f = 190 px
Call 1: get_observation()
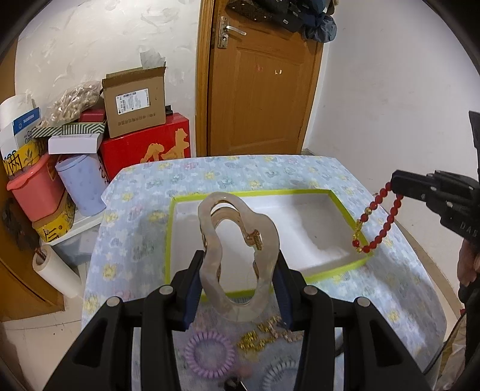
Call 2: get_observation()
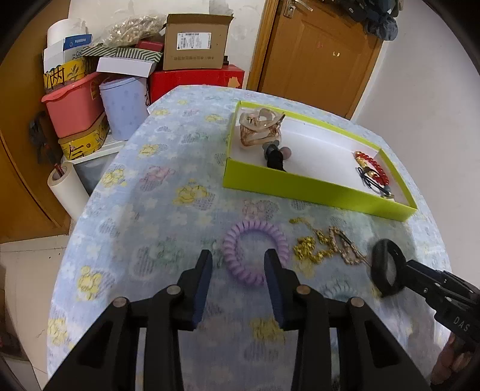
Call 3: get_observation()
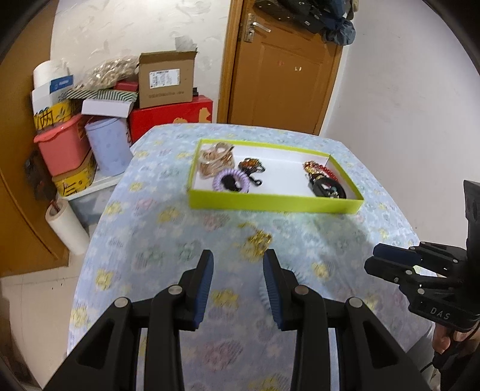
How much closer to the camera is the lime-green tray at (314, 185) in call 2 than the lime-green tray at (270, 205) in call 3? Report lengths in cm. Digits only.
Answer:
8.7
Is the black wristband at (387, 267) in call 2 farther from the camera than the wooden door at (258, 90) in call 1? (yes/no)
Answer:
no
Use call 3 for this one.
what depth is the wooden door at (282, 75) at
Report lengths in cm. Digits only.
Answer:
90.7
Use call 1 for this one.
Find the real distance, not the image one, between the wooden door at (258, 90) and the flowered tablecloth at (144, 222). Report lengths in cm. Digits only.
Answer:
98.4
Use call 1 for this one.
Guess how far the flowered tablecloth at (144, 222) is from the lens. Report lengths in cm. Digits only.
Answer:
26.4
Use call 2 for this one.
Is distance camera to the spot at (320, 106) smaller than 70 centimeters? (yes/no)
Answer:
no
